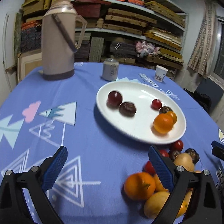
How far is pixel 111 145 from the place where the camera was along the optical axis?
0.642ft

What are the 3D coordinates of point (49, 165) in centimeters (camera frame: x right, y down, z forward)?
(-5.2, 4.4, 6.9)

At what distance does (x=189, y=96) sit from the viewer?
1.567 feet

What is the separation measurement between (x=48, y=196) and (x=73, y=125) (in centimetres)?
15.6

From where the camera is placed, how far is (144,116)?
0.894 ft

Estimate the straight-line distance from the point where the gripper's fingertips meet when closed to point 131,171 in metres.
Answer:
0.08

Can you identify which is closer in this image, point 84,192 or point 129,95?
point 84,192

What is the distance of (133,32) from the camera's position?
3.580 feet

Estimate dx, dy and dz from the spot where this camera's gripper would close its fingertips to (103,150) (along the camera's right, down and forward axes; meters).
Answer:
(-0.010, 0.029, 0.057)

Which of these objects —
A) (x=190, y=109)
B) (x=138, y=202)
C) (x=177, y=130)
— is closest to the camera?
(x=138, y=202)

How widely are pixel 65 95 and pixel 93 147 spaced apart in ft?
0.65

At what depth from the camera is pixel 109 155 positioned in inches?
7.02

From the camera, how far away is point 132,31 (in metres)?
1.08

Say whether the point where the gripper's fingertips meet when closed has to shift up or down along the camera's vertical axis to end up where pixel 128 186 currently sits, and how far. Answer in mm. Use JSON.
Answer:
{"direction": "down", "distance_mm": 58}

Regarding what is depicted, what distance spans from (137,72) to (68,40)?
1.440ft

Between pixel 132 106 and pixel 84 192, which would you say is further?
pixel 132 106

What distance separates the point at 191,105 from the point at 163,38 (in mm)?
1315

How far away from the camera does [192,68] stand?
117.0 cm

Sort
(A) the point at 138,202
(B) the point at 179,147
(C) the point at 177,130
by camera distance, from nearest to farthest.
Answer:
(A) the point at 138,202 → (B) the point at 179,147 → (C) the point at 177,130

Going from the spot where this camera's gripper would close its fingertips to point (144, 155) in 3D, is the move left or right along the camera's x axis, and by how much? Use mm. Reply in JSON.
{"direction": "right", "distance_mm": 69}

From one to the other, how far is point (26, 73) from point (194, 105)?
171.3cm

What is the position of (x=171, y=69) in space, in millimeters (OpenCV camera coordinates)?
(980, -705, 1467)

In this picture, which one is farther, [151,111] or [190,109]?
[190,109]

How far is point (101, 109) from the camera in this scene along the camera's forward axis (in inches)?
8.59

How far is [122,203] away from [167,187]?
0.10 m

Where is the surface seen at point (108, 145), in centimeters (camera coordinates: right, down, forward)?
(-0.7, 6.4, 19.5)

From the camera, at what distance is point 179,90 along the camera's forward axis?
1.677 feet
